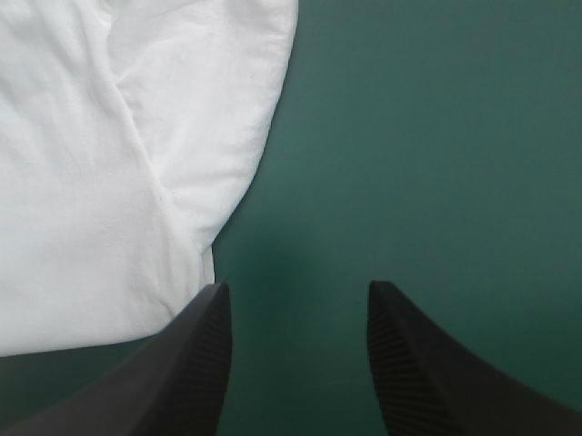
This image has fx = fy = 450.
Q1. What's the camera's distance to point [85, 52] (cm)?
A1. Estimated at 29.7 centimetres.

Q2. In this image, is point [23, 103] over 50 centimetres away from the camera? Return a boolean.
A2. false

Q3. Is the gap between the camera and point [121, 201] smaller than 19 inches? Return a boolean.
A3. true

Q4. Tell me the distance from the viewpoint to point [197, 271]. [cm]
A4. Looks like 29.7 centimetres.

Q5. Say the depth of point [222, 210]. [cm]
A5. It's 30.1 centimetres away.

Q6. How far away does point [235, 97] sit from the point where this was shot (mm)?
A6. 301 millimetres.

